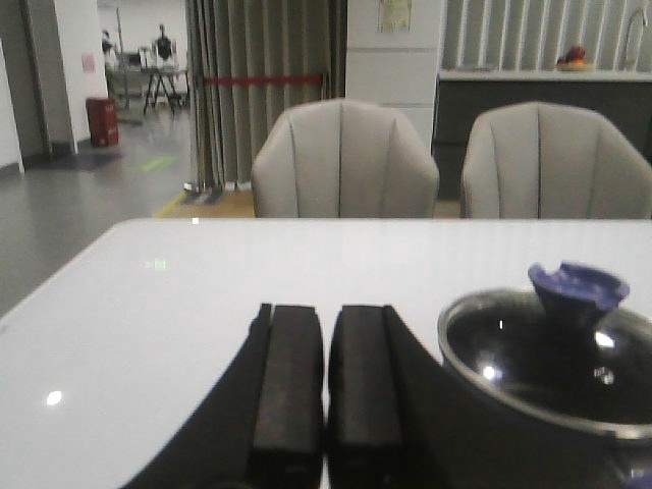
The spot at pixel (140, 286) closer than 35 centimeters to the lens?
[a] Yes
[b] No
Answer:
[b] No
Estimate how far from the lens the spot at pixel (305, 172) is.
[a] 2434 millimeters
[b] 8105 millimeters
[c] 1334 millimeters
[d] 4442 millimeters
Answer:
[c] 1334 millimeters
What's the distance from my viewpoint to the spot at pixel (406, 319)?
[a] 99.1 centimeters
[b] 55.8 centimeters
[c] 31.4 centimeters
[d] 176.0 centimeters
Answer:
[b] 55.8 centimeters
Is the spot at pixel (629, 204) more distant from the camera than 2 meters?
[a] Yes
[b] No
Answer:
[b] No
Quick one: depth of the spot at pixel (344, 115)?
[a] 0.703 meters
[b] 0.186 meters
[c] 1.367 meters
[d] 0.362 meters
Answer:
[c] 1.367 meters
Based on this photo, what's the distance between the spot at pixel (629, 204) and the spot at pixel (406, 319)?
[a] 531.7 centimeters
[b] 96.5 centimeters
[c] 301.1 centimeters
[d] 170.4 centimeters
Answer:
[b] 96.5 centimeters
